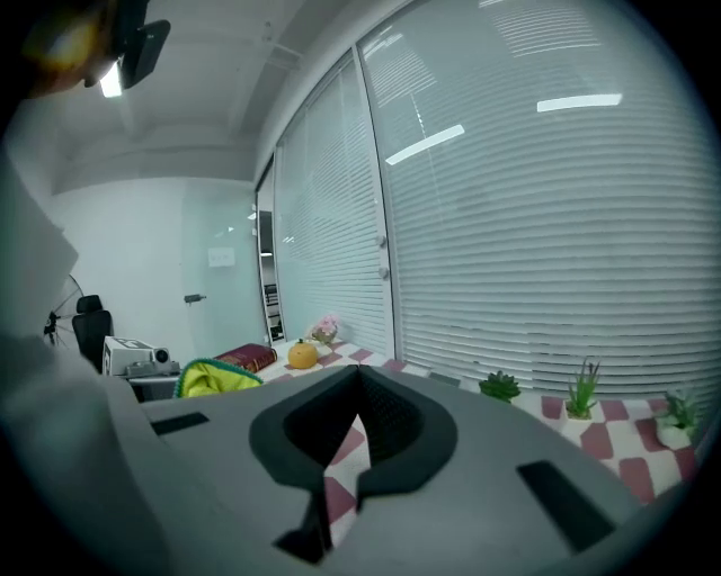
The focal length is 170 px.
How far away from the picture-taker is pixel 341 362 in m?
0.501

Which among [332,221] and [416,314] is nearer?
[416,314]

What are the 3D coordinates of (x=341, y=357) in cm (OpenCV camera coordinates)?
(-6.7, 24.1, 53.8)

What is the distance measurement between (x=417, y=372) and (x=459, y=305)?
20.6cm

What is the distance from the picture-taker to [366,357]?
0.528 m

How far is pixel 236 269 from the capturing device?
5.343 feet

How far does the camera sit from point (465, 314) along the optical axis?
37.2cm

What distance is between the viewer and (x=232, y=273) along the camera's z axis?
159.9 cm

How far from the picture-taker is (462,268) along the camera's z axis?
0.368 m

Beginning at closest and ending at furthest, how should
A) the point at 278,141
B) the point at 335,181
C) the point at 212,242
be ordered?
the point at 335,181, the point at 278,141, the point at 212,242

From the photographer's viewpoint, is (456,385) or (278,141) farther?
(278,141)

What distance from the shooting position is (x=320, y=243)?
0.786 metres

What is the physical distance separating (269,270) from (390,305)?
2.083 metres

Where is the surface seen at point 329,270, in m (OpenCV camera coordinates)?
(-0.146, -0.065, 0.751)

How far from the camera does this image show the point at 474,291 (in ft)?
1.154

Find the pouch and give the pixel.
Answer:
(214, 378)

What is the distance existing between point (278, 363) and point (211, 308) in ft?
5.127

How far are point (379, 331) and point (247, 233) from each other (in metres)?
1.962
